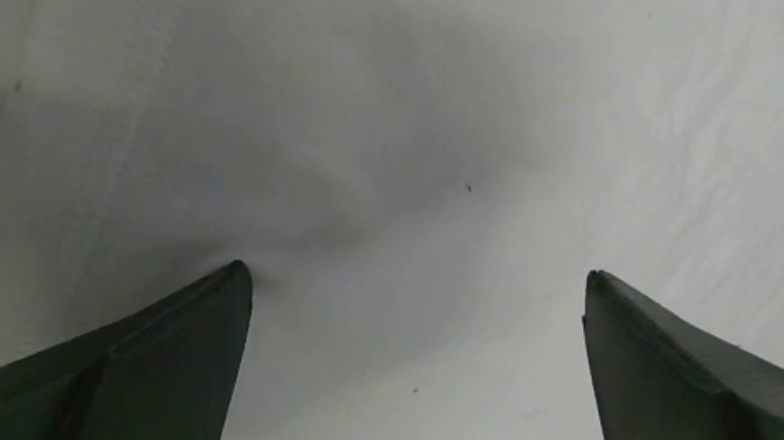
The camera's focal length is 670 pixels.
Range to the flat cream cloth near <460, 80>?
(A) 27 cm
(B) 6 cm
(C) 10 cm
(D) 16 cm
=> D
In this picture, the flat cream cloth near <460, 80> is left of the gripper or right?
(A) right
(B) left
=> A
